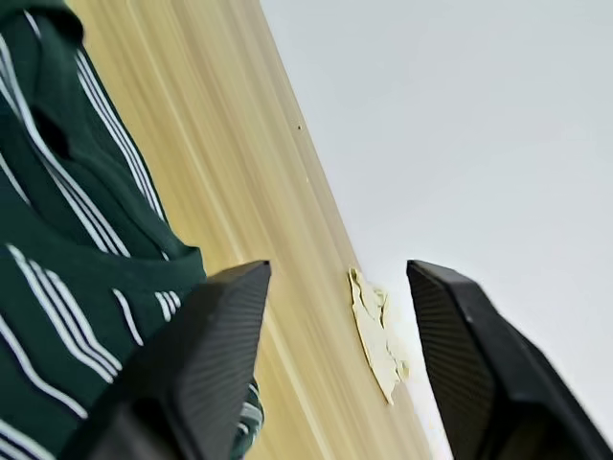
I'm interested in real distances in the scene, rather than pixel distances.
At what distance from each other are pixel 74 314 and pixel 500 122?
0.594m

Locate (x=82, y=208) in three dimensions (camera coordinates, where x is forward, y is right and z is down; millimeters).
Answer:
(140, -109, -18)

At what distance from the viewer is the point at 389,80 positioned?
501 millimetres

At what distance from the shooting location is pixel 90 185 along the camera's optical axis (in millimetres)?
145

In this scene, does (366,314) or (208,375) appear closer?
(208,375)

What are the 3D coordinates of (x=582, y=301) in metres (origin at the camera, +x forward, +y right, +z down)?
(0.511, 0.482, 0.099)

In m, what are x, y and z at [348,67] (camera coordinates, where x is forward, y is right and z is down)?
(0.513, 0.066, -0.313)

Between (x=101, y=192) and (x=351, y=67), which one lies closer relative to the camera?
(x=101, y=192)

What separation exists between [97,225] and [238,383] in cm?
12.0

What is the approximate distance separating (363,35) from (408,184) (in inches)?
10.32

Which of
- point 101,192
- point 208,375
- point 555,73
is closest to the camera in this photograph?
point 208,375

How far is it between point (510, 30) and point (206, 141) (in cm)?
50.5

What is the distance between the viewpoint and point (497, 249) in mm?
530

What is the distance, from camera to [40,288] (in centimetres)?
11.6

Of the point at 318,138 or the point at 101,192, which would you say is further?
the point at 318,138

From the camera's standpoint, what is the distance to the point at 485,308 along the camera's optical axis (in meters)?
0.066

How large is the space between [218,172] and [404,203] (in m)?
0.379

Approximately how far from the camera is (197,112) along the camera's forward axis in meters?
0.280

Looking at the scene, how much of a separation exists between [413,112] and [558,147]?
23.7cm

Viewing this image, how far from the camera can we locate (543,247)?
0.510 m

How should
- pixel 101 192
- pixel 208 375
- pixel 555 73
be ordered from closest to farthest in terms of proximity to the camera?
1. pixel 208 375
2. pixel 101 192
3. pixel 555 73

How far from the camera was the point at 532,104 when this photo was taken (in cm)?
46.4

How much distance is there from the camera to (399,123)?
0.517 m
